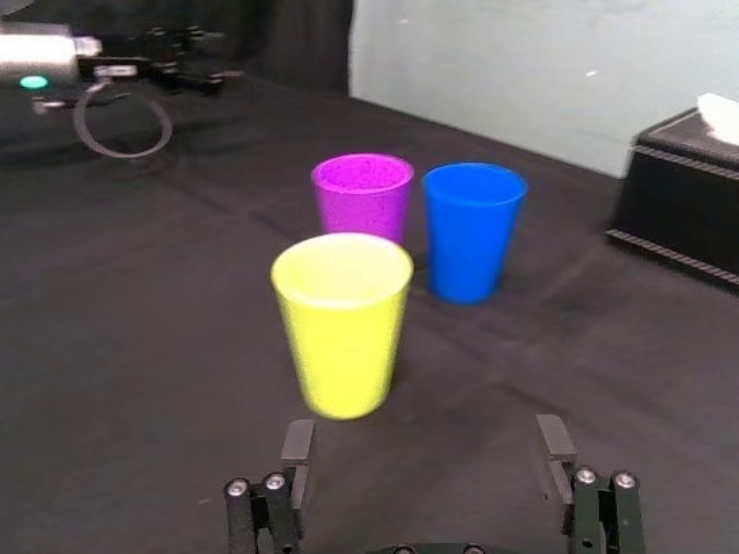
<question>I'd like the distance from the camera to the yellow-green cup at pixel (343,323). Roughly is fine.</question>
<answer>Roughly 24 cm</answer>
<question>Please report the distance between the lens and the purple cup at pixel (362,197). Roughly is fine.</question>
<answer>Roughly 33 cm</answer>
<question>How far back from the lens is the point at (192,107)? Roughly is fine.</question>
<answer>Roughly 75 cm</answer>
